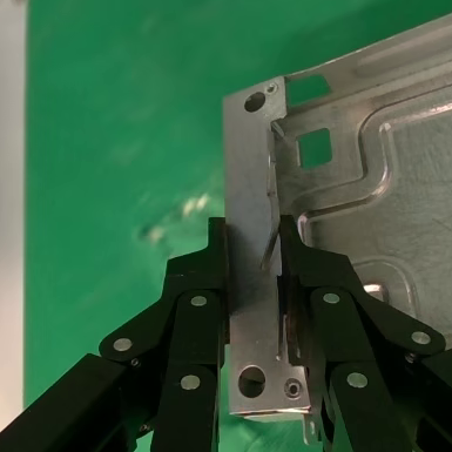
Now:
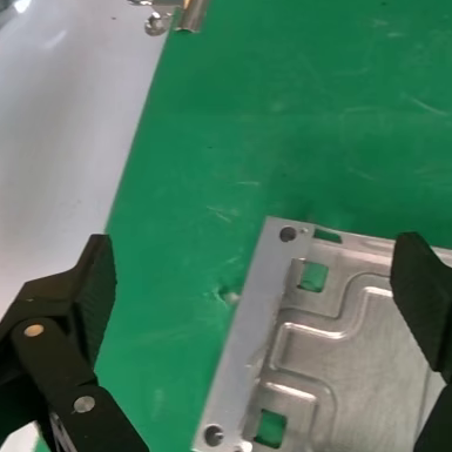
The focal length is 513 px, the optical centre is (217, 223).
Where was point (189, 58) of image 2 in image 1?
[56, 8]
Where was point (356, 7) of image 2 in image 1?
out of view
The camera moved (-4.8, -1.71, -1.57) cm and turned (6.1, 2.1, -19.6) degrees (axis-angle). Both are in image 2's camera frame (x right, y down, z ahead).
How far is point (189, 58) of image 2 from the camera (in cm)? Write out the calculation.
Match in image 1: (56, 8)
Lens distortion: small
With the camera's turn undone = (56, 8) rotated by (-6.1, -2.1, 19.6) degrees = (113, 25)
Disparity in x = 113 - 189 = -76 px
Pixels from centre = 113 - 217 = -104 px
Depth = (focal length × move right - pixels from centre × move ahead) / disparity = (513 × (-4.8) - (-104) × (-1.57)) / (-76) = (-2462.4 - 163.28) / (-76) = -2625.68 / (-76) = 34.5 cm
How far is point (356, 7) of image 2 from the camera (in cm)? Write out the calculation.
Match in image 1: out of view, so can't triangulate
Depth by eye ≈ 32.1 cm
